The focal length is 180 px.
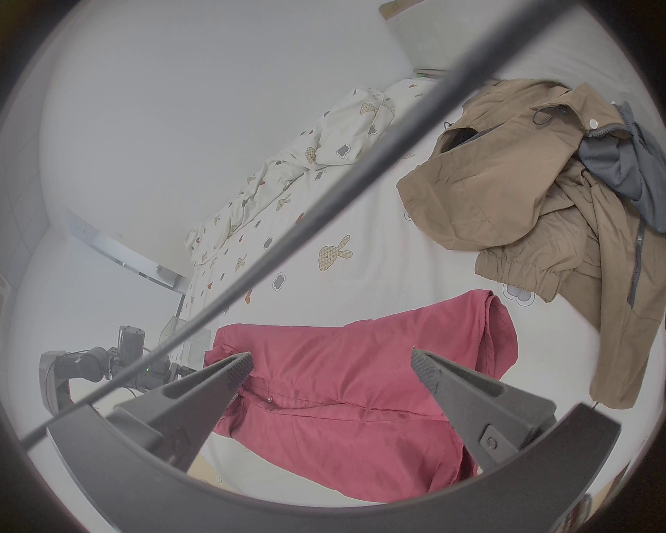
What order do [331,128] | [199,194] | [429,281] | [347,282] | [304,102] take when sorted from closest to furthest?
[429,281] < [347,282] < [331,128] < [304,102] < [199,194]

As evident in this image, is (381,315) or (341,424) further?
(381,315)

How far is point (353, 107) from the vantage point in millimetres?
453

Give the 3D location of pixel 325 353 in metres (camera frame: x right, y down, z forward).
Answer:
(-0.008, 0.119, 0.236)

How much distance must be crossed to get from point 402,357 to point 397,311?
0.237ft

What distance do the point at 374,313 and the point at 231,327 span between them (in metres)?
0.383

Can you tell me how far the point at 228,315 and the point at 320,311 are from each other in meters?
0.390

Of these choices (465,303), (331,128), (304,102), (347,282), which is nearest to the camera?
(465,303)

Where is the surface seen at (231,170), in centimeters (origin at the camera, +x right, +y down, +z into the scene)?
(-65.8, -64.6, 100.2)

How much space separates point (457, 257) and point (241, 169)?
1270mm

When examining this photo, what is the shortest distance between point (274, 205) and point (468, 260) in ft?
2.226

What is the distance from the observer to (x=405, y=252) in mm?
260

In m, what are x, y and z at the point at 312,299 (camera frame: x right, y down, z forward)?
(-0.037, 0.059, 0.335)

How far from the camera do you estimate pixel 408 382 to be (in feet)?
0.493

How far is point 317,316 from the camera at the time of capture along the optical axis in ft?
1.017

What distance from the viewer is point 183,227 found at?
126.8 cm

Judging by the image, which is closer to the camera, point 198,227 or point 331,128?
point 331,128

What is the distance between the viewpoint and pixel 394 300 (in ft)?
0.787

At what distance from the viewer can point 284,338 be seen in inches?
11.85

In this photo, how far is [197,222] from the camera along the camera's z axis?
49.98 inches

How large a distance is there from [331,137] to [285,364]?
2.044 ft

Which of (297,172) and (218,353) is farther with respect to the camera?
(297,172)

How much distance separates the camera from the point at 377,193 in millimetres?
352
